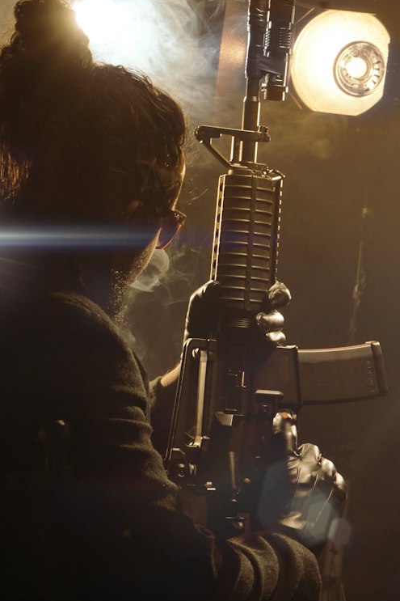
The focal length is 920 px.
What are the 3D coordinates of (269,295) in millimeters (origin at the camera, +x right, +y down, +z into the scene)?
(154, -9, 2045)

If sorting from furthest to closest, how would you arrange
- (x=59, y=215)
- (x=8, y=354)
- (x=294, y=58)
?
(x=294, y=58)
(x=59, y=215)
(x=8, y=354)

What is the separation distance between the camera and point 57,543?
1.05 meters

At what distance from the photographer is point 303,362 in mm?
2369

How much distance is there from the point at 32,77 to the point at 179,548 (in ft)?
2.32

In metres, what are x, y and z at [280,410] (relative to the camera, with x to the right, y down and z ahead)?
(0.19, 0.26, 2.12)

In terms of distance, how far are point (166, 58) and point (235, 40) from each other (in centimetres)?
23

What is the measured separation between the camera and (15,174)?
1330 millimetres

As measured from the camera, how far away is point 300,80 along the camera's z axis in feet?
9.19

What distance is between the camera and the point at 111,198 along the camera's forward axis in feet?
4.37

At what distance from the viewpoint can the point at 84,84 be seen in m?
1.35

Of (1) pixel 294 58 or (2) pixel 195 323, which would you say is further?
(1) pixel 294 58

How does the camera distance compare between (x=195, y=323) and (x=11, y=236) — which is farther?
(x=195, y=323)

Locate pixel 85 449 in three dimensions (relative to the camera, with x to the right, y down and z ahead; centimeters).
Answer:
(-14, 18, 110)

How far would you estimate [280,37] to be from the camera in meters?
2.15

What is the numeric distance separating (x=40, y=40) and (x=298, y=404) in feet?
3.54

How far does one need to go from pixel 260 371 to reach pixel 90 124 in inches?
36.3

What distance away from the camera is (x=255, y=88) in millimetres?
2172

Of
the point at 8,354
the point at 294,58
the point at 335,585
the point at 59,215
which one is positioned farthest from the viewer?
the point at 294,58

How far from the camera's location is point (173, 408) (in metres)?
1.99

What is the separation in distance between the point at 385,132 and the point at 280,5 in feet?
3.20

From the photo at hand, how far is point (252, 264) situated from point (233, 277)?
5 centimetres

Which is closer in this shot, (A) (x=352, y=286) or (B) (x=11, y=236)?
(B) (x=11, y=236)
